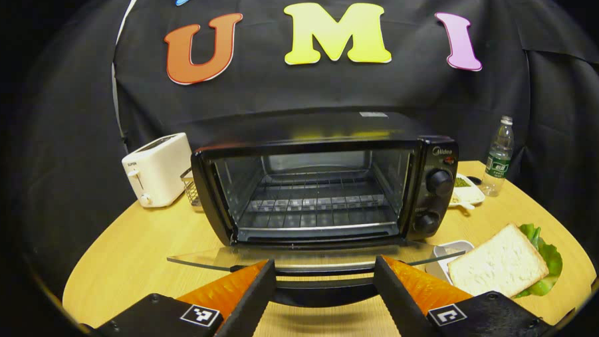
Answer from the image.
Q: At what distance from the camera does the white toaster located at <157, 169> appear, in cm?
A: Close to 44.2 centimeters.
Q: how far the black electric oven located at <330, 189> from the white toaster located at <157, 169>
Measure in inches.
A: Best guess: 16.5 inches.
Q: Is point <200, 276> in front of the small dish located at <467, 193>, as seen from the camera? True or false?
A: True
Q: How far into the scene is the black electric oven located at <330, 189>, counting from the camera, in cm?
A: Somewhere near 42.5 centimeters.
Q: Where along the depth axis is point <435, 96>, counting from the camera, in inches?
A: About 22.9 inches from the camera.
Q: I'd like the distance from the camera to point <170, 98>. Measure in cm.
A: Depth: 64.2 centimeters.
